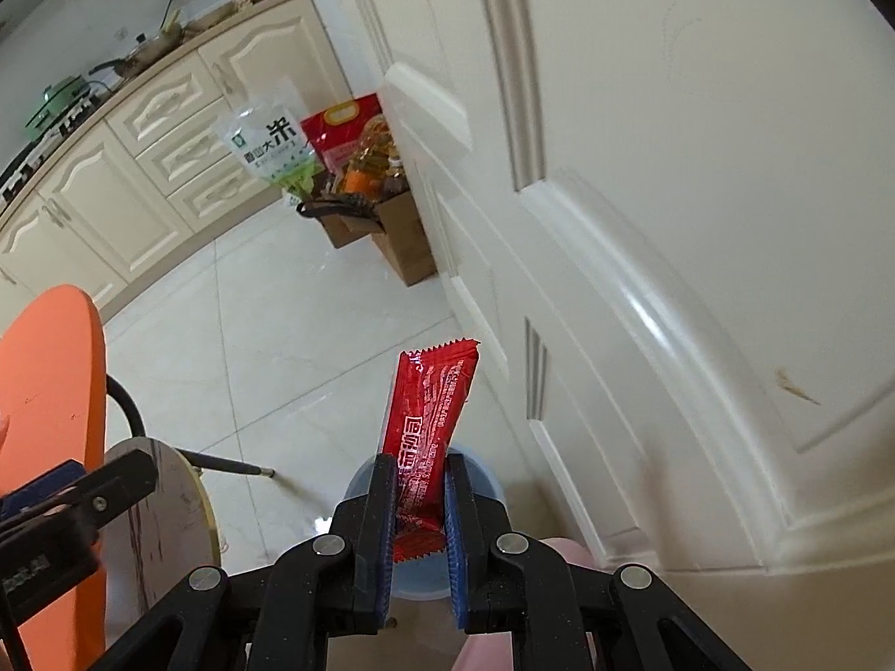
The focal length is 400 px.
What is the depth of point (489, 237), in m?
0.355
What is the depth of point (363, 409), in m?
0.972
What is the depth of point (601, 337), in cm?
21.6
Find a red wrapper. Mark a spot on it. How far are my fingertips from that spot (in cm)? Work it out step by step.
Where the fingertips would meet: pixel (419, 477), depth ≈ 12.9 cm
Red wrapper: pixel (432, 383), depth ≈ 12.6 cm
Ahead = object depth - fingertip depth = 12.6 - 12.9 = -0.3 cm
Right of the fingertips ≈ 0.4 cm
Down from the fingertips ≈ -3.1 cm
Total distance = √(ahead² + right² + down²) = √((-0.3)² + 0.4² + (-3.1)²) = 3.1 cm
